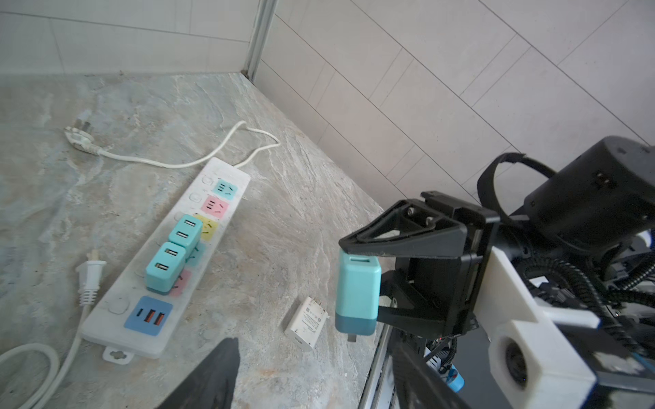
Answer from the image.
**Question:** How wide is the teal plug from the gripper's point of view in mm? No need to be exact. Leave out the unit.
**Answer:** 28

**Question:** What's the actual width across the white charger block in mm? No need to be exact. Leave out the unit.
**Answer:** 48

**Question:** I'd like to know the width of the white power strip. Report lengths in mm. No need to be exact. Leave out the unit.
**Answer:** 83

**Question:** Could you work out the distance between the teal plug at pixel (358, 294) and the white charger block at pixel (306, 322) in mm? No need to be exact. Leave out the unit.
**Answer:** 219

